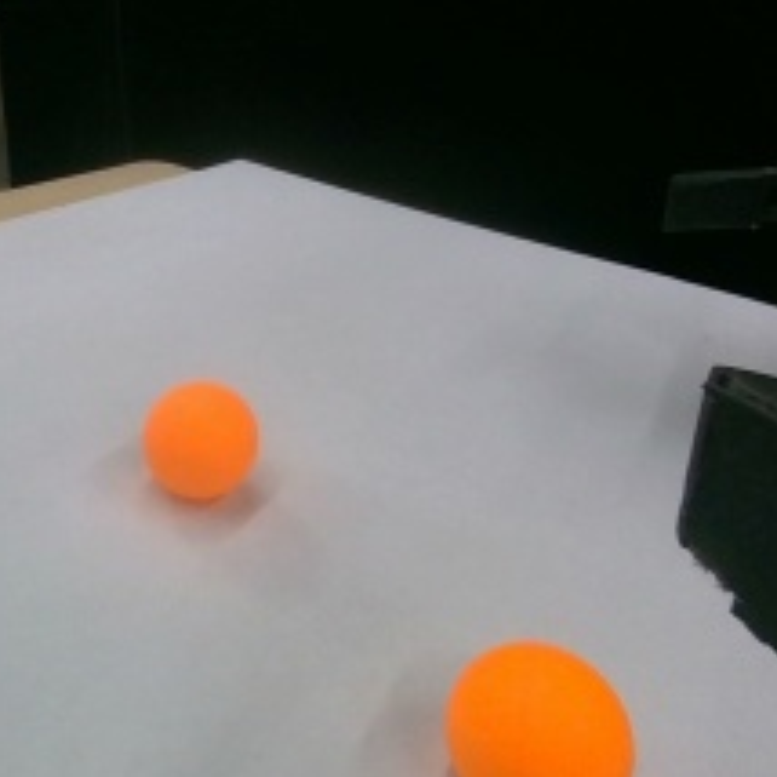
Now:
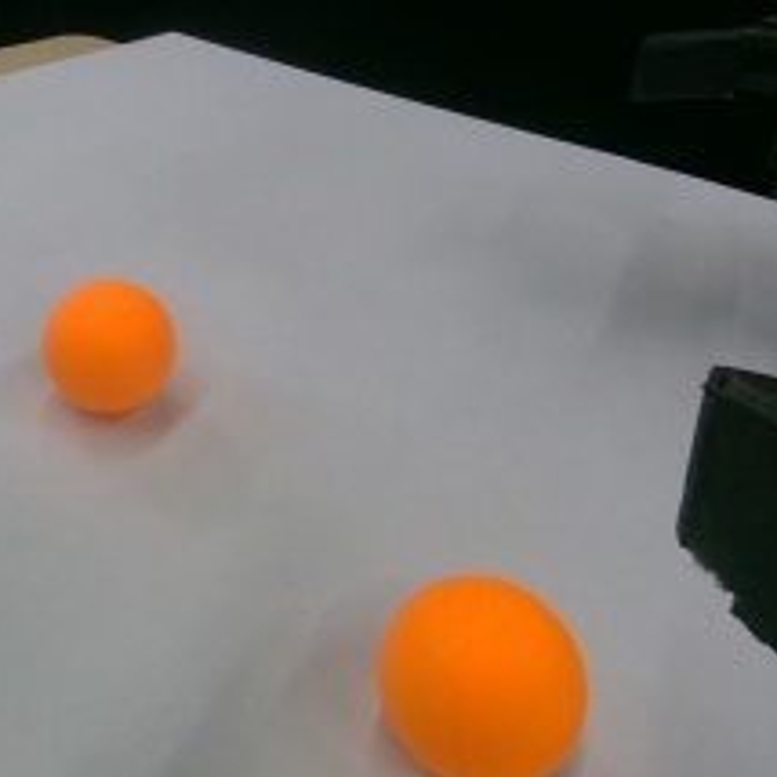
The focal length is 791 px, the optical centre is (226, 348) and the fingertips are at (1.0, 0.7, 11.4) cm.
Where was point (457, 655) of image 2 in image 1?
[516, 709]
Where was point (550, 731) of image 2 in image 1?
out of view
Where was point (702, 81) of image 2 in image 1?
[729, 214]
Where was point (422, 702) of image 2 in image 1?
[487, 756]
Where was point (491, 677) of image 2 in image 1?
[547, 729]
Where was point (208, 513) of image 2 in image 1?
[288, 589]
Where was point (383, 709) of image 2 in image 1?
[451, 763]
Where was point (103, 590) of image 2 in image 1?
[194, 653]
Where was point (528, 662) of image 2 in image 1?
[580, 719]
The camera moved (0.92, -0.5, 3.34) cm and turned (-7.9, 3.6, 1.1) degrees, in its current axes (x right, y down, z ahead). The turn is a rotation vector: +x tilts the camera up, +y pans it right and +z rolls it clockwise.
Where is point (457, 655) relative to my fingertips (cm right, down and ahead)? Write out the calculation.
Match in image 1: (516, 709)
Lens distortion: small
With the camera's turn undone = (516, 709) rotated by (7.9, -3.6, -1.1) degrees = (453, 574)
Shift in y = 574 - 655 = -81 px
Pixels from centre = 574 - 348 = 226 px
Depth = (focal length * move down - pixels from centre * move ahead) / shift = (791 * (-0.5) - 226 * 3.34) / (-81) = (-395.5 - 754.84) / (-81) = -1150.34 / (-81) = 14.2 cm
Right of the camera = (x - centre x) * depth / focal length = (457 - 226) * 14.2 / 791 = 4.1 cm
Down from the camera = (y - centre y) * depth / focal length = (655 - 348) * 14.2 / 791 = 5.5 cm
Offset = (right, down, depth) - fingertips = (4.1, 5.5, 14.2) - (1.0, 0.7, 11.4) = (3.1, 4.8, 2.8) cm
Between the fingers? no
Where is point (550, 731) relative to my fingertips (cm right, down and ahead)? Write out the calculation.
Match in image 1: out of view, so can't triangulate
Depth: about 14.3 cm
Right of the camera = (x - centre x) * depth / focal length = (550 - 226) * 14.3 / 791 = 5.9 cm
Down from the camera = (y - centre y) * depth / focal length = (731 - 348) * 14.3 / 791 = 6.9 cm
Offset = (right, down, depth) - fingertips = (5.9, 6.9, 14.3) - (1.0, 0.7, 11.4) = (4.9, 6.2, 2.9) cm
Between the fingers? no
